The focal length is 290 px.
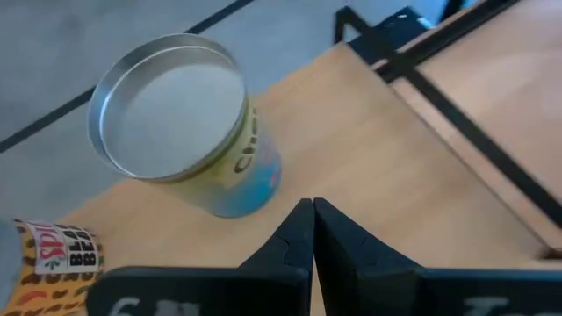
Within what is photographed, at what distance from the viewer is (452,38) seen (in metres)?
0.380

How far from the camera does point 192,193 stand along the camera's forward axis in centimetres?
13.3

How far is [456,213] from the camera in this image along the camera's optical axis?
6.92 inches

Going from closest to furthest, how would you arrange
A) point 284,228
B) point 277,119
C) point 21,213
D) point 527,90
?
point 284,228, point 277,119, point 527,90, point 21,213

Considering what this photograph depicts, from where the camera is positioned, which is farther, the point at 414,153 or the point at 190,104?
the point at 414,153

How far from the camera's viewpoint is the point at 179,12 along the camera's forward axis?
1.719 meters

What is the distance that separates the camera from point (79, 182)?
55.30 inches

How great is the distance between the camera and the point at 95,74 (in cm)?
164.1

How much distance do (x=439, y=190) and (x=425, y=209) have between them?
0.016 m

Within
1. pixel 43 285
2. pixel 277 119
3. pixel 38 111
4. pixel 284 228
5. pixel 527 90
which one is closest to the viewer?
pixel 284 228

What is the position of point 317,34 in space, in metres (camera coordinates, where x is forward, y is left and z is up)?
(1.511, -0.181, 0.674)

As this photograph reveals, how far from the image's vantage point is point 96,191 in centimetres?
136.9

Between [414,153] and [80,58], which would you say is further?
[80,58]

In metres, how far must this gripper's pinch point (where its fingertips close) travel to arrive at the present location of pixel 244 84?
0.059

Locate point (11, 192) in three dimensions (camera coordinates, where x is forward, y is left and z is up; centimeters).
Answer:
(144.2, 139.3, -16.2)

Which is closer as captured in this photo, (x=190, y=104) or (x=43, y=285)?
(x=190, y=104)

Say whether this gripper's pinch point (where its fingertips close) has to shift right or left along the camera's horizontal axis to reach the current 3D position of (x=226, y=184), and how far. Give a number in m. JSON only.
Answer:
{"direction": "left", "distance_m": 0.038}

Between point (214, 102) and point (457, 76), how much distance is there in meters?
0.368

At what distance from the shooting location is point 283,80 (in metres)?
0.228

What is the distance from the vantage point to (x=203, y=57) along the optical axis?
0.126 metres

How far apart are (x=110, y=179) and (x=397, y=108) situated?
4.944ft

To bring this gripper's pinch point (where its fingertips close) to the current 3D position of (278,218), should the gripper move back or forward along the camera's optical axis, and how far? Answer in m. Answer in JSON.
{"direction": "forward", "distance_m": 0.082}

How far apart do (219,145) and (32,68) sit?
2.295m

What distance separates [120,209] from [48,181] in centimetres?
162.9

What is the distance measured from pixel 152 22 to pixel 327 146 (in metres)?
1.927

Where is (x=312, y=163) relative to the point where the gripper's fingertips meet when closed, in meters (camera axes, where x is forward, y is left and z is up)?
(0.091, -0.010, 0.017)

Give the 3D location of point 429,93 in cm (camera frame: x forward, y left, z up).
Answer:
(17.0, -8.8, 4.1)
